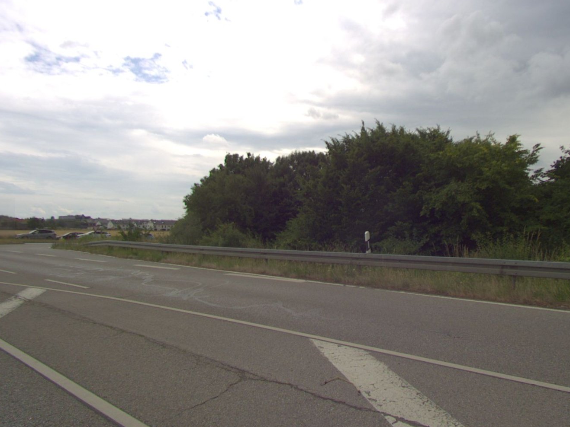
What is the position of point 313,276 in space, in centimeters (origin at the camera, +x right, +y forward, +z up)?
(82, 1198, -170)

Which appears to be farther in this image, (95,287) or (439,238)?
(439,238)

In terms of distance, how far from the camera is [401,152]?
19261 mm

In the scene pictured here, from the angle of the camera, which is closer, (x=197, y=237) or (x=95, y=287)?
(x=95, y=287)

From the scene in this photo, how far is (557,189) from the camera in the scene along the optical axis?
17.0 metres

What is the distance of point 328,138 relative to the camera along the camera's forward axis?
74.1 feet

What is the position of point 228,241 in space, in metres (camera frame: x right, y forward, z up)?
(-2.59, 20.08, -1.27)

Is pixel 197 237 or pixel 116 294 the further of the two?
pixel 197 237

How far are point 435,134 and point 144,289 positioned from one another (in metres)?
14.7

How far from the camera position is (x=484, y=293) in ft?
27.5

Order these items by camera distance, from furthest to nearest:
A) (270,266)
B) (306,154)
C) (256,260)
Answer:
(306,154)
(256,260)
(270,266)

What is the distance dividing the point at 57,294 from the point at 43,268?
343 inches

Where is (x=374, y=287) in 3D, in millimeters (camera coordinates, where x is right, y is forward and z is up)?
(2124, 10051, -1698)

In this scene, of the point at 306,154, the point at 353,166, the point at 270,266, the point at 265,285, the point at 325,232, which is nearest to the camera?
the point at 265,285

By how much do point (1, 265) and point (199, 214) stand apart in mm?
11678

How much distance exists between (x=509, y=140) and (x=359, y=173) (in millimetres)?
6604

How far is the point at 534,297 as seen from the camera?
7771 mm

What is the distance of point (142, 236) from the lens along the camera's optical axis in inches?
1125

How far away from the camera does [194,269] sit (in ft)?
51.4

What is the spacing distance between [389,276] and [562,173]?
495 inches

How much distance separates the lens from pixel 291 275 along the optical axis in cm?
1240

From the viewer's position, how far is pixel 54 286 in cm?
1162

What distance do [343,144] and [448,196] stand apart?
6259 mm
